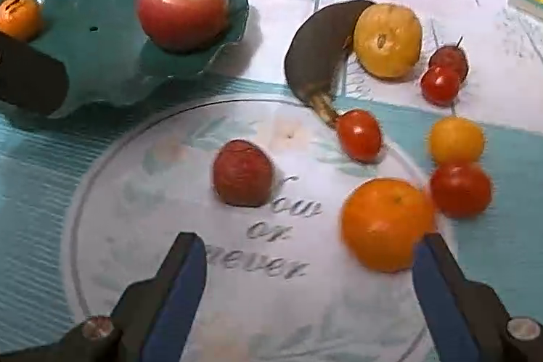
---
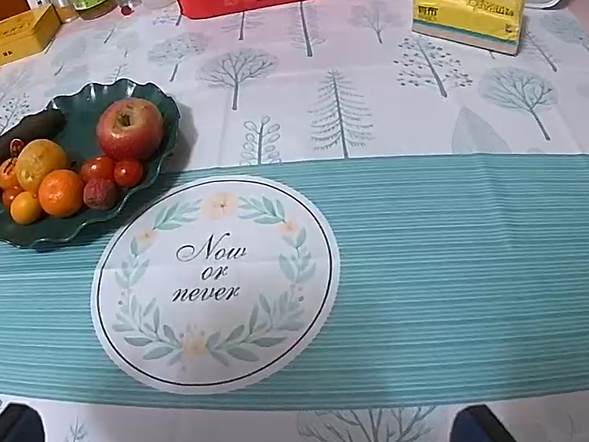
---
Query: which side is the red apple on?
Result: Left
